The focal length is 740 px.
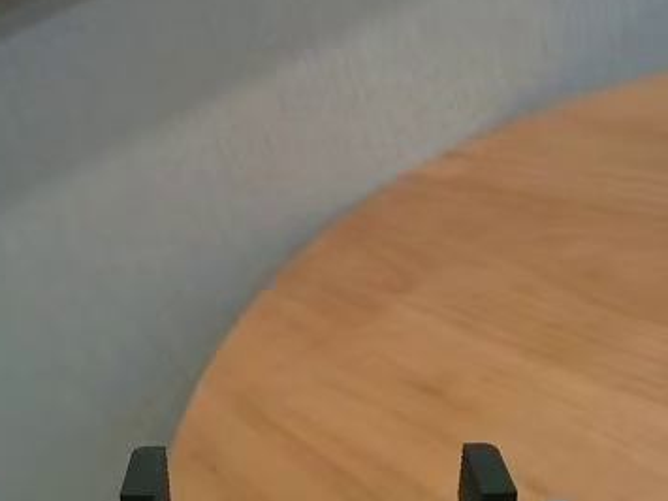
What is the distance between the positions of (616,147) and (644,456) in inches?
10.19

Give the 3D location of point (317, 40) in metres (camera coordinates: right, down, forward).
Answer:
(-0.012, -0.143, 0.508)

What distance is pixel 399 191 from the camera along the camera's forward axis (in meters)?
0.56

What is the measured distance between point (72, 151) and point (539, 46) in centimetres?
36.1

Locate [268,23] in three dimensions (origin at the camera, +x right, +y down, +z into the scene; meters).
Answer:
(-0.044, -0.150, 0.489)

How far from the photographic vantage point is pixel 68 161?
46.3cm

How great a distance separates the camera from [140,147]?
480 millimetres

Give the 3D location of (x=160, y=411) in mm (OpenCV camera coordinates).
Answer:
(-134, 124, 557)

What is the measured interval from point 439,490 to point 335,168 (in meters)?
0.29

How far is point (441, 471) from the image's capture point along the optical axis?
328 mm

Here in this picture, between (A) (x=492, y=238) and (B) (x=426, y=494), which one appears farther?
(A) (x=492, y=238)

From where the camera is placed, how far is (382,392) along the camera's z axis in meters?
0.38

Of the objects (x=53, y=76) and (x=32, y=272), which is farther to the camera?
(x=32, y=272)

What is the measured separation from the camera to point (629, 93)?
0.56m

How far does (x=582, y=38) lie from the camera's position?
60.4 centimetres

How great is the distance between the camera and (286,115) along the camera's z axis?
1.700 feet

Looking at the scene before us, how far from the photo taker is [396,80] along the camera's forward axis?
0.55m

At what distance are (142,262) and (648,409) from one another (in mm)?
331

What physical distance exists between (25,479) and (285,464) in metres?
0.27

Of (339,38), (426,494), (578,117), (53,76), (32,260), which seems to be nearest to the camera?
(426,494)

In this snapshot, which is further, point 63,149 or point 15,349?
point 15,349

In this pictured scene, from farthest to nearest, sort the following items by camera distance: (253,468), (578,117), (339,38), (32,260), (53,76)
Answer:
(578,117) → (339,38) → (32,260) → (53,76) → (253,468)

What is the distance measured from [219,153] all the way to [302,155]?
0.205 feet
